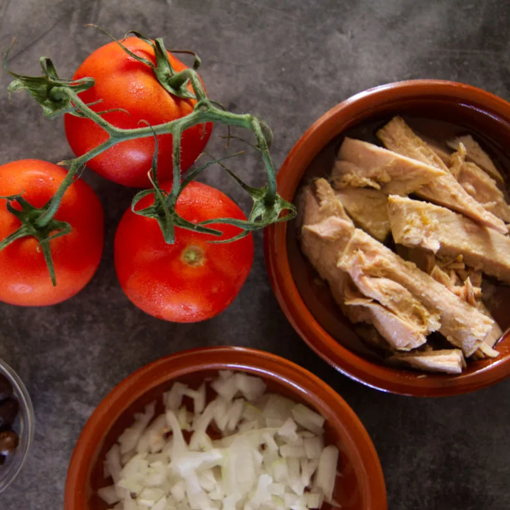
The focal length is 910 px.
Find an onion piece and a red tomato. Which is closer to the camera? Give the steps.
Onion piece: pixel (327, 471), depth ≈ 41.4 cm
Red tomato: pixel (140, 108), depth ≈ 37.0 cm
Comparison: 37.0 < 41.4
Closer: red tomato
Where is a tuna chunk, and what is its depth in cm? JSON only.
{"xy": [343, 291], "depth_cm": 41.0}
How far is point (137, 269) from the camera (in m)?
0.39
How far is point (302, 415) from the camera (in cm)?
41.8
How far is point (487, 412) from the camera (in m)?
0.45
